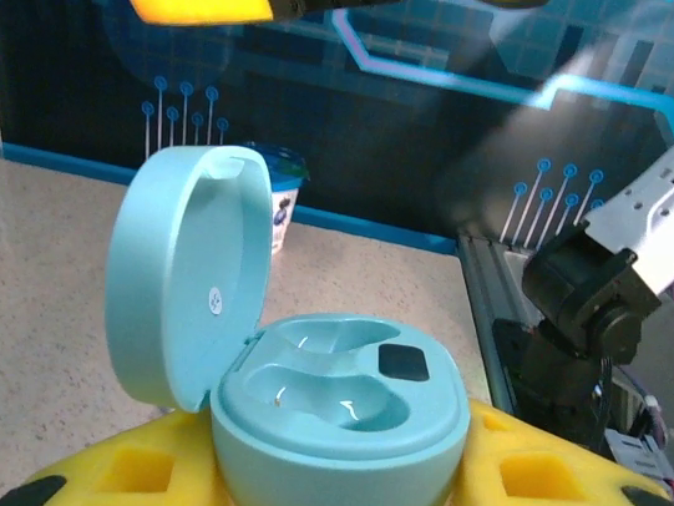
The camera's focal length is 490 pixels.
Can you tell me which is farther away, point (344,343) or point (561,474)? point (344,343)
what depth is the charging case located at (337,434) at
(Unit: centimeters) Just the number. 5.9
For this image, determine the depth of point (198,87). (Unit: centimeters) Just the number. 66.2
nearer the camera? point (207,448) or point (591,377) point (207,448)
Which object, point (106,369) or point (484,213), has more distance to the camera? point (484,213)
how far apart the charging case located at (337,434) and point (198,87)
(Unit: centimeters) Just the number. 67.9
